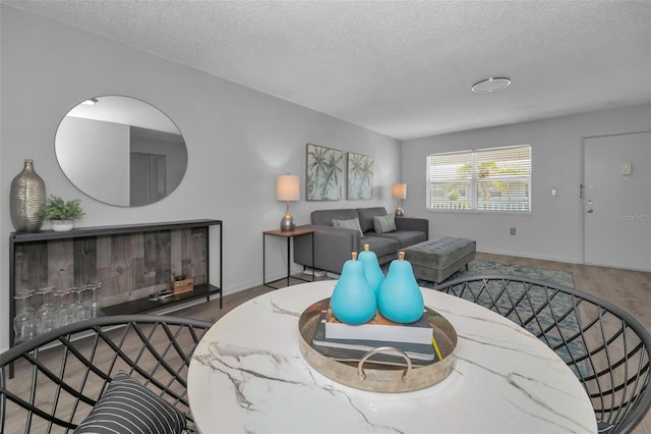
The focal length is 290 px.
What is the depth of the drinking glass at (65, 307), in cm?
203.3
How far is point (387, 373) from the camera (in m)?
0.617
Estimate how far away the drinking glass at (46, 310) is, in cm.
193.6
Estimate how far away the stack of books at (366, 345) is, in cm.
70.5
